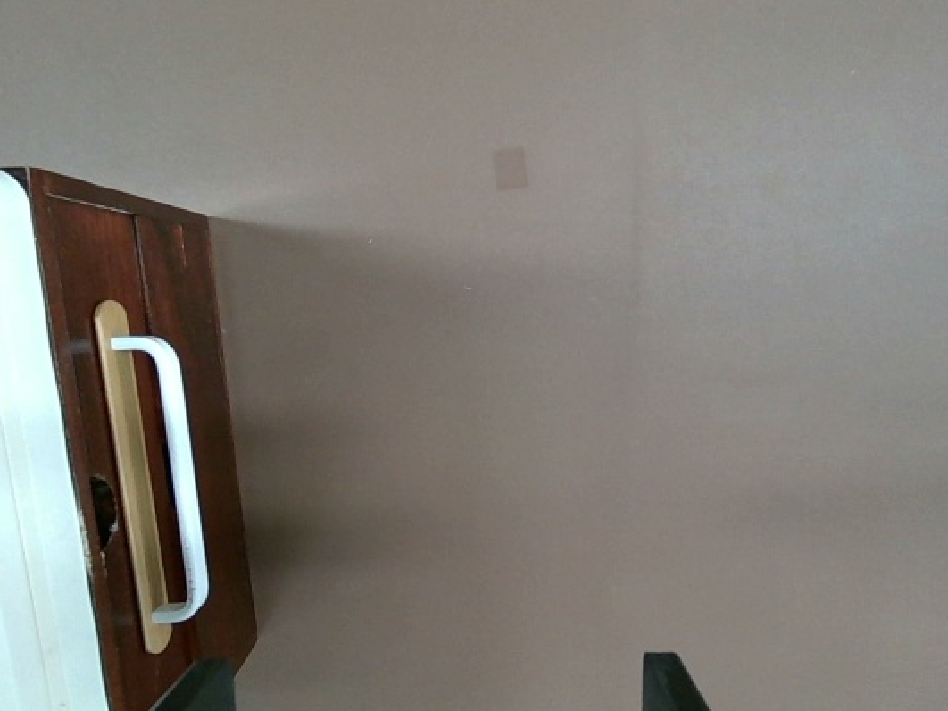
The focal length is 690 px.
Measured along the approach axis, the fingertips are short of the white loop handle by 0.239 m.
The left-right offset of the white loop handle with respect to the end effector is 0.172 m to the left.
